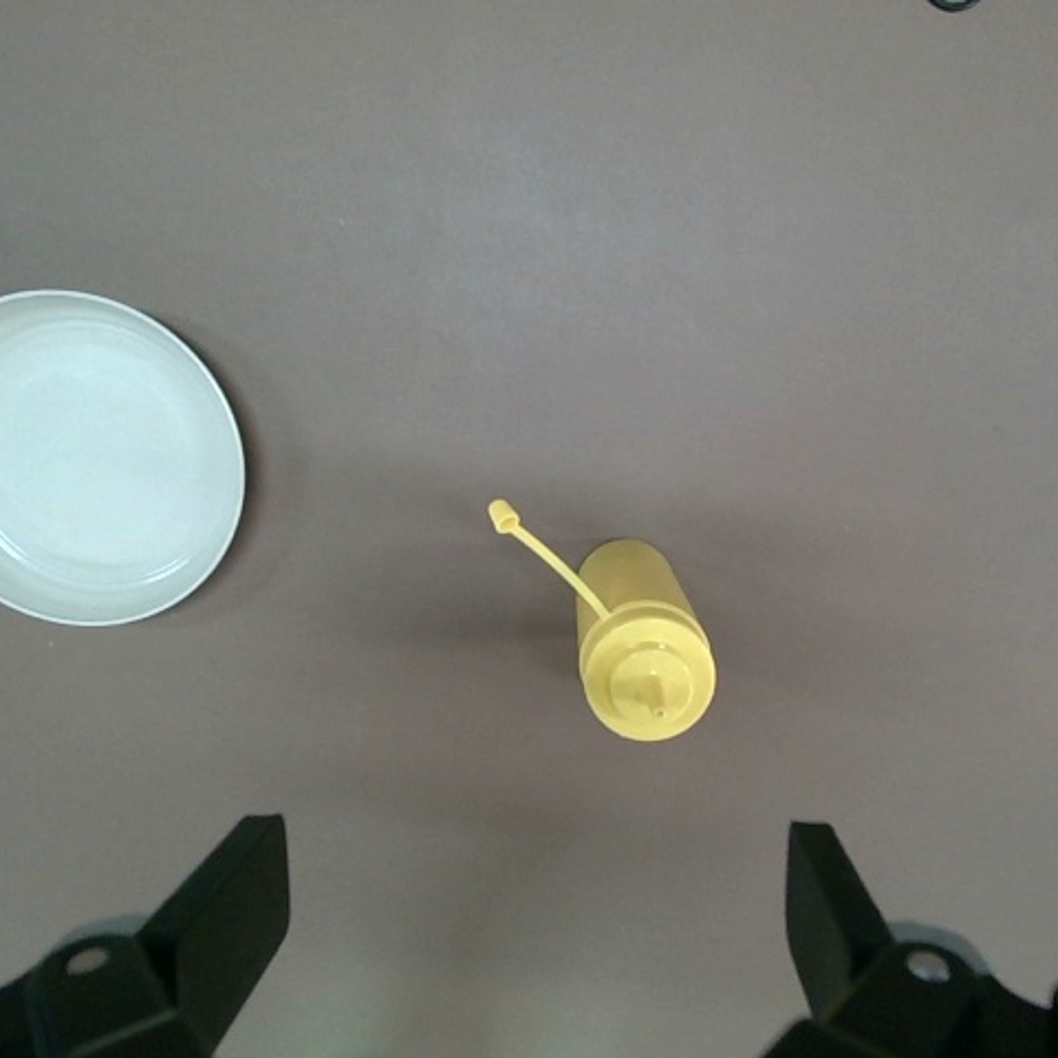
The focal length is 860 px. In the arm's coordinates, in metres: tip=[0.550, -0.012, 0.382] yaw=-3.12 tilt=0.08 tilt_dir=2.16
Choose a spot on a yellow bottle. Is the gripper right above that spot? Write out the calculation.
Yellow bottle: pixel (640, 646)
Spot straight below the gripper: (551, 517)
Gap right in the image ≈ 0.040 m
Gap up in the image ≈ -0.034 m
Image right, in the arm's axes = (cos(yaw), sin(yaw)) = (cos(-3.12), sin(-3.12)) = (-1.000, -0.022)
Image up, in the arm's axes = (-sin(yaw), cos(yaw)) = (0.022, -1.000)
Move = gap right * image right + gap up * image up = 0.040 * (-1.000, -0.022) + (-0.034) * (0.022, -1.000) = (-0.041, 0.033) m
Goal = tip + move = (0.550, -0.012) + (-0.041, 0.033) = (0.509, 0.021) m
Distance to move = sqrt((-0.041)^2 + 0.033^2) = 0.053 m
Lined up (within 0.02 m)? 0.053 >= 0.02, so no
